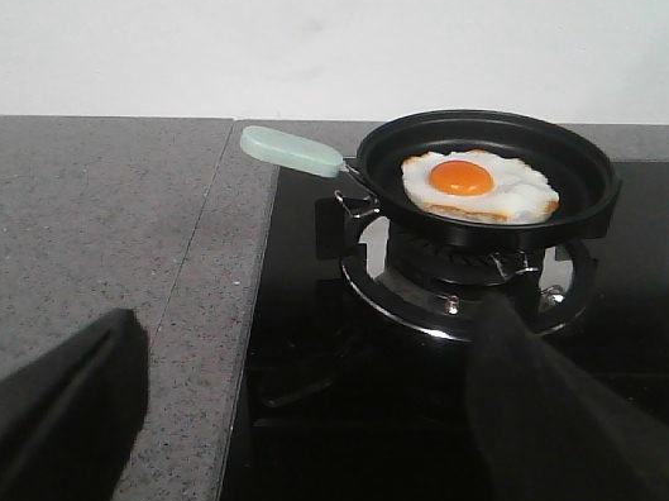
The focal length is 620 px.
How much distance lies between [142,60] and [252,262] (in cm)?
31.4

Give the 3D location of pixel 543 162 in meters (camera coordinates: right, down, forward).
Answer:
(0.155, -0.066, 0.462)

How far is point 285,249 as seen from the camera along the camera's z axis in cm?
48.3

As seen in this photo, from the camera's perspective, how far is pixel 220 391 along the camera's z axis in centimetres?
36.6

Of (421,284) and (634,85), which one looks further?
(634,85)

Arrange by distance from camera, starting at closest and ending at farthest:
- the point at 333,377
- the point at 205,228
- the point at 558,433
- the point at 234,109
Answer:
1. the point at 558,433
2. the point at 333,377
3. the point at 205,228
4. the point at 234,109

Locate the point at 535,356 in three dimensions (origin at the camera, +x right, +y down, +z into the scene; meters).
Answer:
(0.031, 0.016, 0.098)

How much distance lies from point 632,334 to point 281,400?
0.752 ft

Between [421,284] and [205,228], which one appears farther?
[205,228]

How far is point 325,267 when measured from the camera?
0.463 metres

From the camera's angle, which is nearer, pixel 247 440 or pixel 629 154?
pixel 247 440

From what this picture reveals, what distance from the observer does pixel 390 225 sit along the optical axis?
447 millimetres

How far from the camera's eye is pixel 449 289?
0.414 metres

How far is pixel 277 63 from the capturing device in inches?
25.84

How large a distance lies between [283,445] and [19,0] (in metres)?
0.540

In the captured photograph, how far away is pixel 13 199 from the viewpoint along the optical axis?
543 mm

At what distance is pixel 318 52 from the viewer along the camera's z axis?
2.128 feet

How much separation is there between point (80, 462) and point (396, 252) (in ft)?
1.185

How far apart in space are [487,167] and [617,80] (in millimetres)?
328

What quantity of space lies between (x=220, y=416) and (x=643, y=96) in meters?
0.576

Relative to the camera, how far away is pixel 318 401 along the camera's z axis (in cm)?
35.8

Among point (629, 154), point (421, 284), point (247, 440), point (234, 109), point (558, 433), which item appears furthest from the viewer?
point (234, 109)

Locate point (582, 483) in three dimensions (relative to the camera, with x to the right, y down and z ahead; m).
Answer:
(0.032, 0.030, 0.083)
